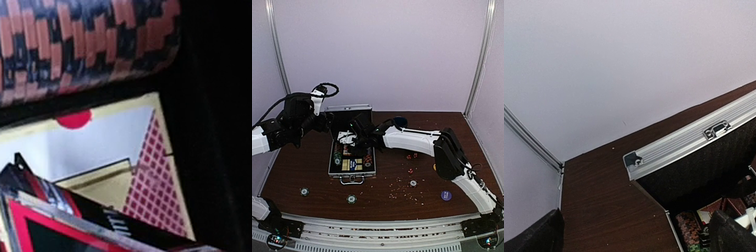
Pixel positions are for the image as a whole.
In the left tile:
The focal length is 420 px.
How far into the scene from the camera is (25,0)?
10.5 centimetres

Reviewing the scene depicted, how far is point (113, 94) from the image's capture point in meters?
0.136

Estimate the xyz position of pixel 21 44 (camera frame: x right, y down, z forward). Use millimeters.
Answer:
(-27, -21, 104)

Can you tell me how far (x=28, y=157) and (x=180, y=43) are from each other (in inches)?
2.37

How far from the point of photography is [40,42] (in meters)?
0.107

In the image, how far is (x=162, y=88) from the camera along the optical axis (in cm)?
14.3

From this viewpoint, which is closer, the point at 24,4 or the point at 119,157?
the point at 24,4

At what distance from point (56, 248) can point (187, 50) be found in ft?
0.263

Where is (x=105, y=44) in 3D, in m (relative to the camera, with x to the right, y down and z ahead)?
(-0.006, -0.023, 0.117)

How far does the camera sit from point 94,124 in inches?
5.17

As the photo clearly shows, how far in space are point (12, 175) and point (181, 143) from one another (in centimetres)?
7.1

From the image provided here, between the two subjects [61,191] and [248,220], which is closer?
[61,191]

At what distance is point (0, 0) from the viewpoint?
0.102 meters

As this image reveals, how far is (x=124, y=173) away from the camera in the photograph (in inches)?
5.29

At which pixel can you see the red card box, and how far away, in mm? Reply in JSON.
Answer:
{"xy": [93, 151], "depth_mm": 130}

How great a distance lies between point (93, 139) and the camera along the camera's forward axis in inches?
5.15

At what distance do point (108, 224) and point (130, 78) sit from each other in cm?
6.1
